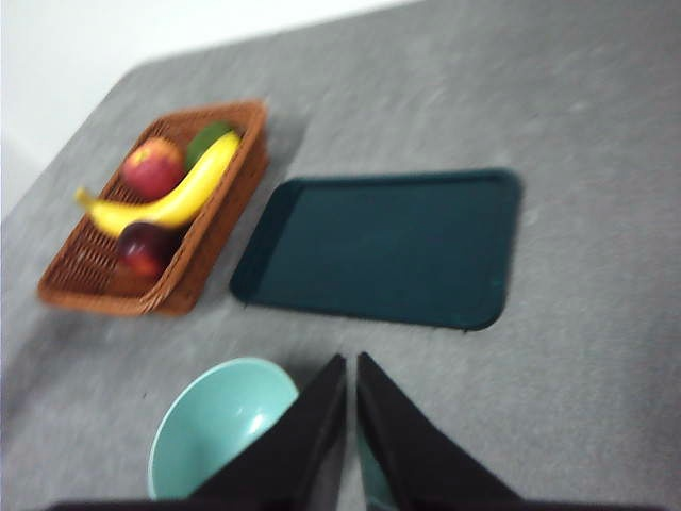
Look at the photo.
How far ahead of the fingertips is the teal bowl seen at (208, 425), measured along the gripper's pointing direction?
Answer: Along the gripper's pointing direction, the teal bowl seen at (208, 425) lies ahead of the fingertips by 0.20 m.
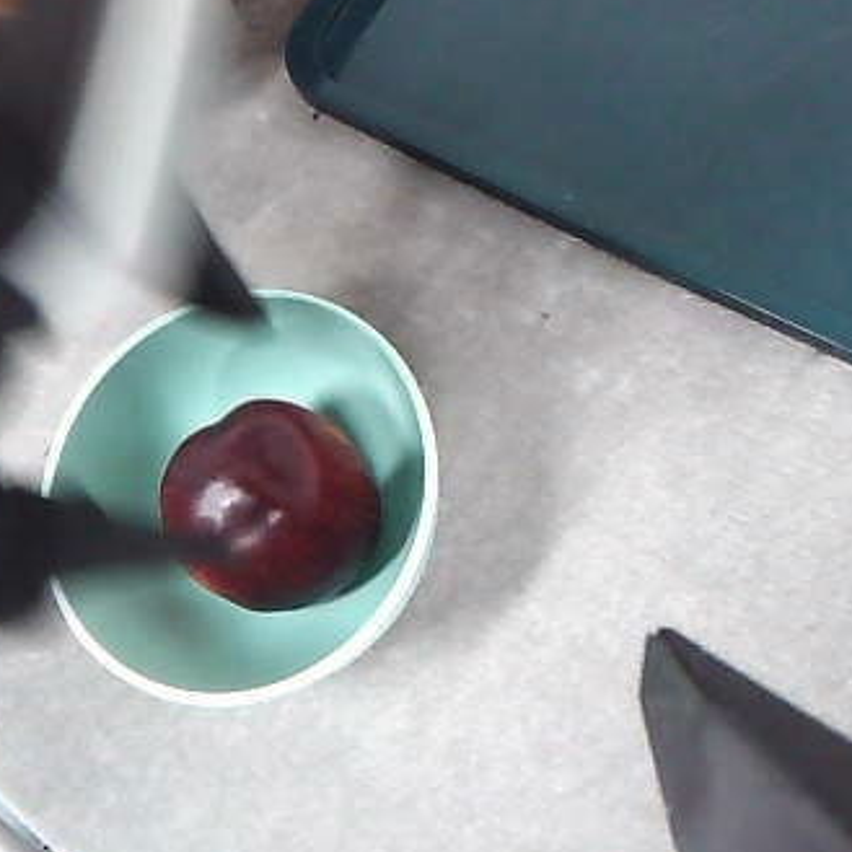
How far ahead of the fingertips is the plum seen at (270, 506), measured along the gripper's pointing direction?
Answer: Along the gripper's pointing direction, the plum seen at (270, 506) lies ahead of the fingertips by 0.18 m.
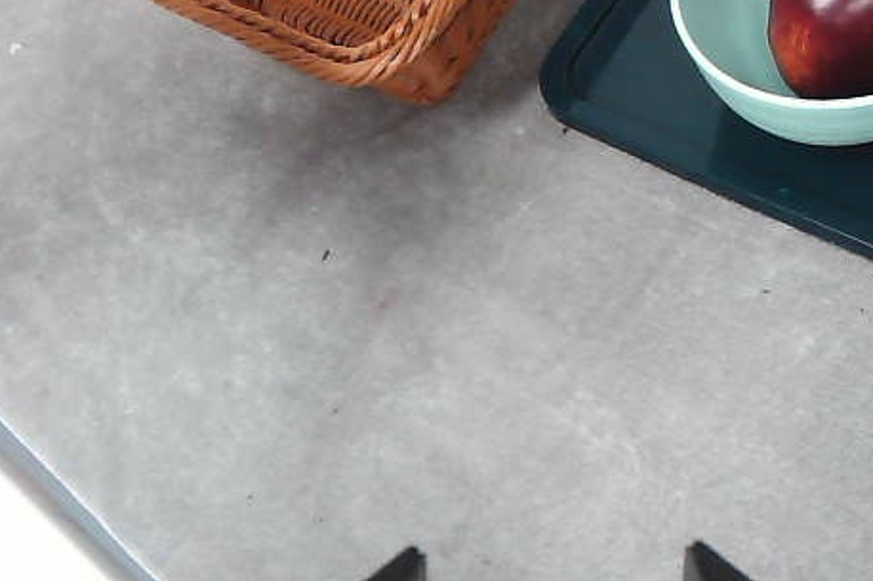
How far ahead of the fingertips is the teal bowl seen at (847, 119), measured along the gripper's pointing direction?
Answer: Along the gripper's pointing direction, the teal bowl seen at (847, 119) lies ahead of the fingertips by 0.18 m.
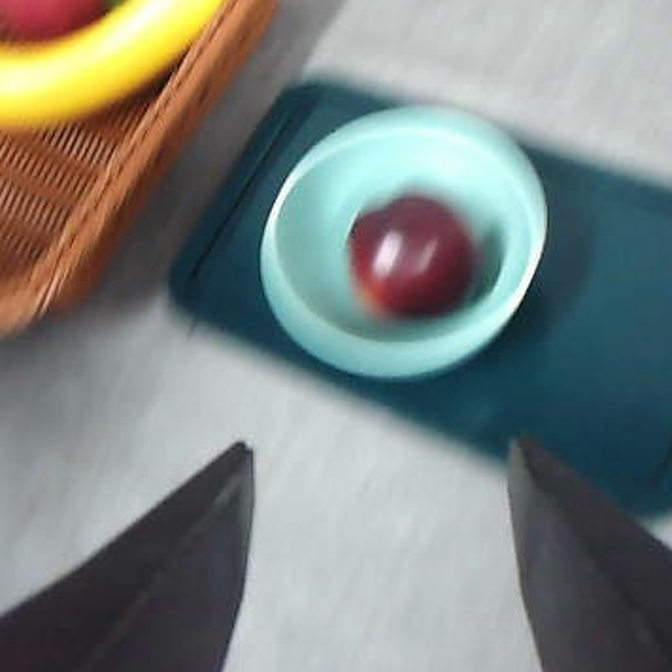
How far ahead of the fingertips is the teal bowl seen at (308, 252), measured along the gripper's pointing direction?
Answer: Along the gripper's pointing direction, the teal bowl seen at (308, 252) lies ahead of the fingertips by 0.26 m.
